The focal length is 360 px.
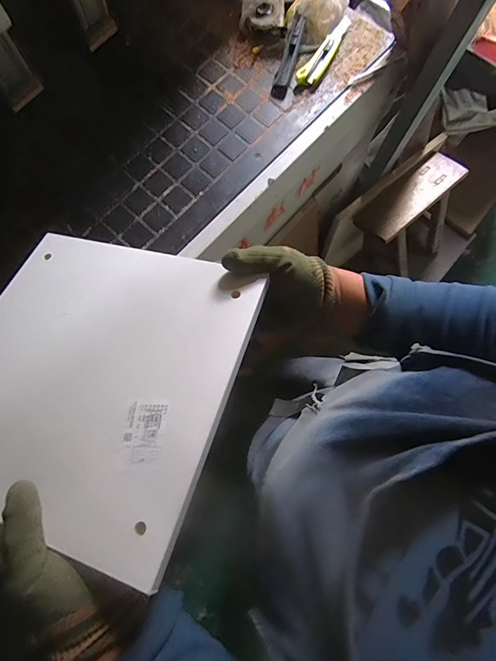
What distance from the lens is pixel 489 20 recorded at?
3.333 feet

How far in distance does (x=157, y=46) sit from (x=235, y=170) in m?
0.352

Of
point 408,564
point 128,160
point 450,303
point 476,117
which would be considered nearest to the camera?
point 408,564

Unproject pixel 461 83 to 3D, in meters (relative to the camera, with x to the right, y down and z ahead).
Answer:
(0.602, -0.699, 1.010)

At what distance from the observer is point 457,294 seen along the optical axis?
1.232 ft

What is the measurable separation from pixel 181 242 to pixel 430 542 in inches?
22.40

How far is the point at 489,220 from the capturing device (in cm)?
155.0

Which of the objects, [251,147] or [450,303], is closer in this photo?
[450,303]

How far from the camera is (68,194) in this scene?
66.0 centimetres

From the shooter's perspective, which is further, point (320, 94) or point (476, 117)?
point (476, 117)

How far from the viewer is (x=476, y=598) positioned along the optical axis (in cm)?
15.8

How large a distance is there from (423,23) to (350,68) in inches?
5.44

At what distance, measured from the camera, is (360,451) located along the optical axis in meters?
0.266

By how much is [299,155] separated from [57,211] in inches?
18.44

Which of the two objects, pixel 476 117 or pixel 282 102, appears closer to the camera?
pixel 282 102

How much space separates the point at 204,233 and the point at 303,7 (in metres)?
0.505

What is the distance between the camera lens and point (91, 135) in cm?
66.9

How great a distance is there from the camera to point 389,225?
3.213 feet

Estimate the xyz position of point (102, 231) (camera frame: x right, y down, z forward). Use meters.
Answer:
(-0.264, -0.180, 0.651)

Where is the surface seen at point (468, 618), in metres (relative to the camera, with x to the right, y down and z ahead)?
(0.096, 0.125, 0.155)

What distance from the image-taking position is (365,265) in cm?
112.6

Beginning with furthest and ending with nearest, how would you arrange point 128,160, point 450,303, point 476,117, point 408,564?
1. point 476,117
2. point 128,160
3. point 450,303
4. point 408,564

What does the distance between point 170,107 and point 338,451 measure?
71.9 cm
